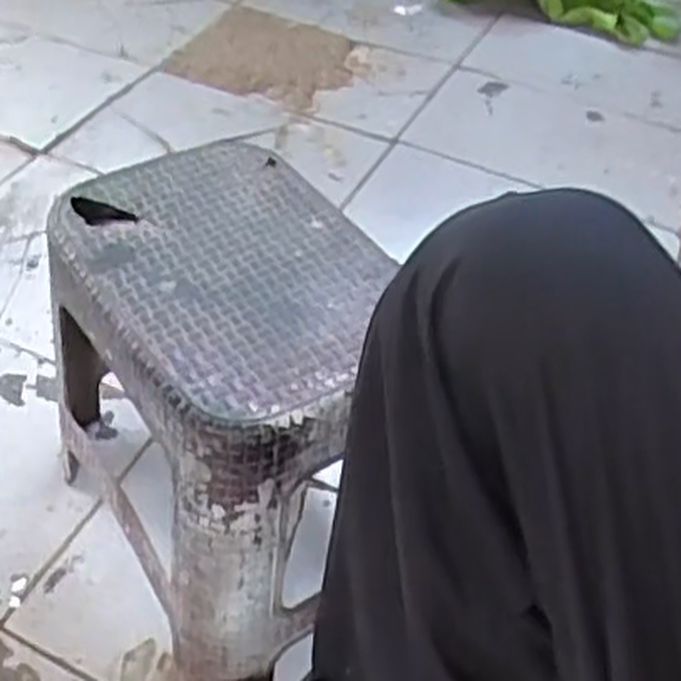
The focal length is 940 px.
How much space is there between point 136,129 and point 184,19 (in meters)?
0.42

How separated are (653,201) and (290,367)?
0.85m

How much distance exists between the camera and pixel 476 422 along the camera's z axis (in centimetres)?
36.3

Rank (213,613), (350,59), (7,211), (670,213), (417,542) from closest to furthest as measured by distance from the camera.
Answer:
(417,542)
(213,613)
(7,211)
(670,213)
(350,59)

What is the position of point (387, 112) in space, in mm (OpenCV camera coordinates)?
(67, -324, 1324)

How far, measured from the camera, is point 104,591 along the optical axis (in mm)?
796

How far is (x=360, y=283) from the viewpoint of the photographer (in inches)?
25.29

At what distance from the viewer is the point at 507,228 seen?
0.37 metres

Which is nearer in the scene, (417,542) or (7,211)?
(417,542)

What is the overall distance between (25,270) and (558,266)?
0.81m

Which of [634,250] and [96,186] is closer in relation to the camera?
[634,250]

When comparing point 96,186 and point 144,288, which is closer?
point 144,288

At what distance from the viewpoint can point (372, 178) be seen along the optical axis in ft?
4.05

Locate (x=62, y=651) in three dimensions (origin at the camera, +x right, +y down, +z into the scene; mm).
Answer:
(-220, 246, 753)

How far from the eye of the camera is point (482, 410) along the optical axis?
35.6 centimetres

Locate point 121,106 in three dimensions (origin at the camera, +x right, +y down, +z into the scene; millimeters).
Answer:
(-301, -322, 1266)

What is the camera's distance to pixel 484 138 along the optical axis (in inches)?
51.83

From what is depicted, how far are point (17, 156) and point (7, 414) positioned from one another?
0.41m

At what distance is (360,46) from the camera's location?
149.5 centimetres

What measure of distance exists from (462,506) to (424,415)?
45 millimetres

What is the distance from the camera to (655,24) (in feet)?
5.25

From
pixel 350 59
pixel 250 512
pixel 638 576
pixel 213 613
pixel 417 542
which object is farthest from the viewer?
pixel 350 59

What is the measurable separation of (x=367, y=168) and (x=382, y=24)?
1.339 ft
